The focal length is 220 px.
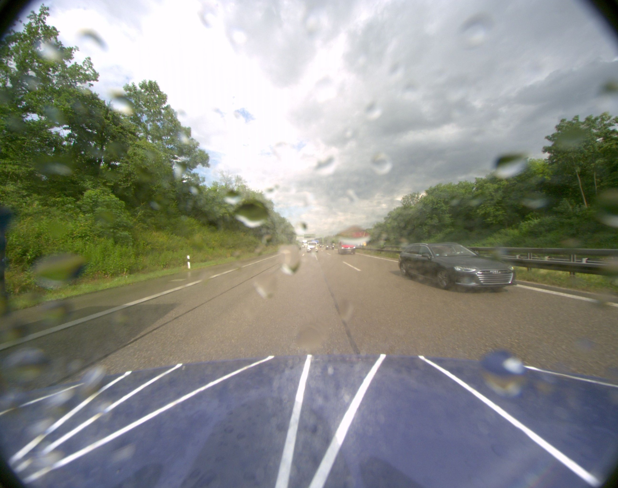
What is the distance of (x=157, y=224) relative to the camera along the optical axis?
22.1 m

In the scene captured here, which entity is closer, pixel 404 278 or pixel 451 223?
pixel 404 278

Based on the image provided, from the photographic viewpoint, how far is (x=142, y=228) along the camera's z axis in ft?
66.2

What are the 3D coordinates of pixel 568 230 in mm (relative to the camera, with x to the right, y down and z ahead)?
(34718, -2179, 29171)

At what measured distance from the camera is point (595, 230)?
26.9m

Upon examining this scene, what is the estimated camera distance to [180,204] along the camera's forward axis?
32.6m

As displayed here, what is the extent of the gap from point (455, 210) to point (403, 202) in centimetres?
1670

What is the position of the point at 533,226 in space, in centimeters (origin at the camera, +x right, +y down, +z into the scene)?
(3615, -319, 3523)

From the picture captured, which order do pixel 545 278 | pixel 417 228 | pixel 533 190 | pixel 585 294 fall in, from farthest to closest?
1. pixel 417 228
2. pixel 533 190
3. pixel 545 278
4. pixel 585 294

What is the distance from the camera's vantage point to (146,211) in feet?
68.9

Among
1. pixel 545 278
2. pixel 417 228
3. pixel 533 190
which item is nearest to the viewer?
pixel 545 278

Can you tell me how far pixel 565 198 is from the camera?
39085mm

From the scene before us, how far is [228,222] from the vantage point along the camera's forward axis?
4330 cm

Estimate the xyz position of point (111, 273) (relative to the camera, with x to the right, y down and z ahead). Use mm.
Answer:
(-11098, 1518, 12132)

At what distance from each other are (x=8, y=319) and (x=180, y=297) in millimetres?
5631

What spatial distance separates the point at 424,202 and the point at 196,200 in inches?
2299

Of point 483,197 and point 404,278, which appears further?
point 483,197

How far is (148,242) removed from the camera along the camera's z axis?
679 inches

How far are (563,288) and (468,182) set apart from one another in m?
67.6

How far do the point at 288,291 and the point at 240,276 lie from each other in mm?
5412

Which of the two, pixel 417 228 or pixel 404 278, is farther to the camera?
pixel 417 228

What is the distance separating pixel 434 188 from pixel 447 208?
6.70 meters

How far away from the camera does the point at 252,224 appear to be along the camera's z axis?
194 ft
